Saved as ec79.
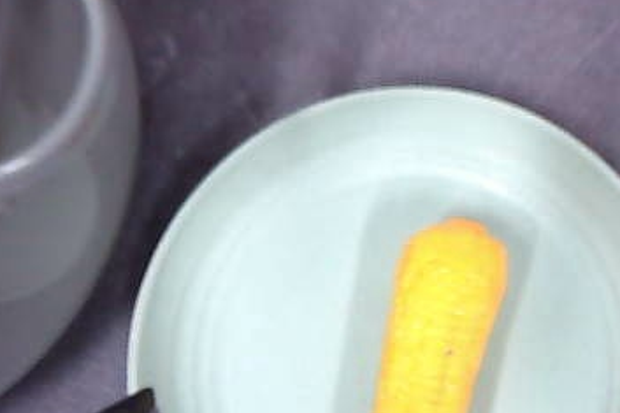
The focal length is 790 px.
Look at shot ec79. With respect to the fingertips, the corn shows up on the right side of the frame.
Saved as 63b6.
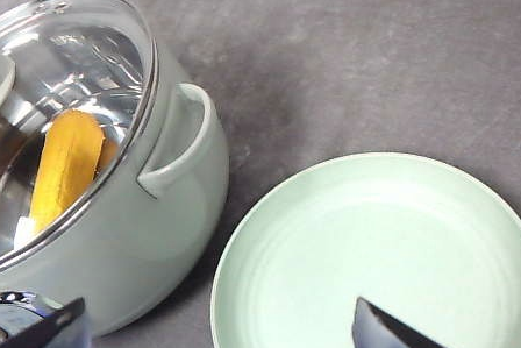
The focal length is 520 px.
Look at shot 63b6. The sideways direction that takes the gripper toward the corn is left.
